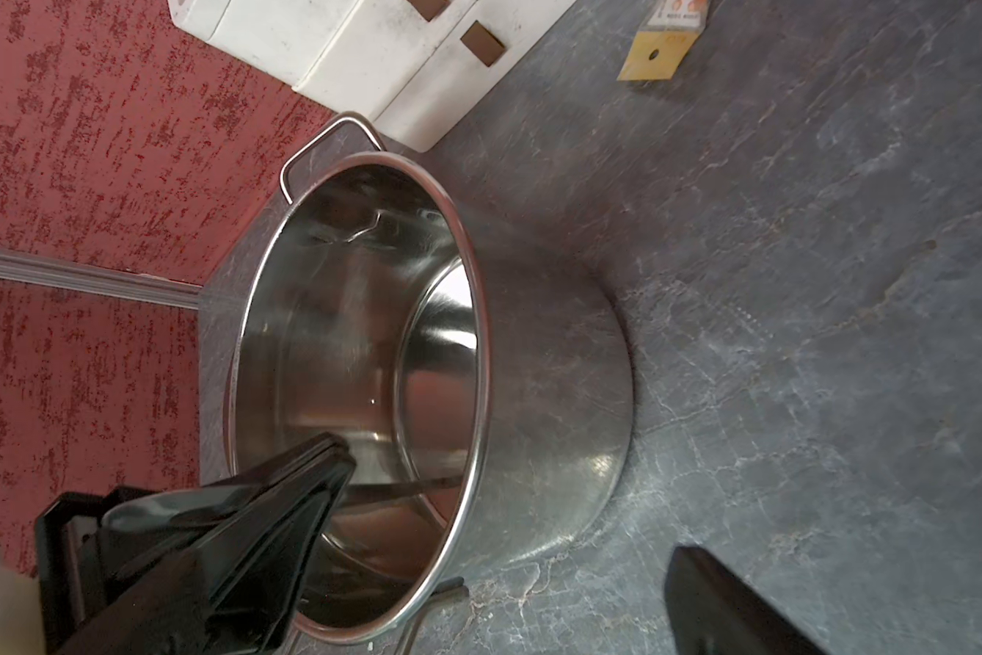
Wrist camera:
left or right to line up w/ the spoon @ <404, 490>?
Options: right | left
-> left
Is the large round stainless-steel stockpot @ <343, 325> on the gripper's right or left side?
Options: left | right
-> left
Determine the axial distance between the fingertips and the large round stainless-steel stockpot @ <343, 325>.
Options: 0.320 m | 0.559 m | 0.104 m | 0.183 m
-> 0.320 m
How far back from the lens is the spoon @ <404, 490>?
Options: 1.067 m | 0.432 m | 1.676 m | 0.679 m
-> 0.432 m
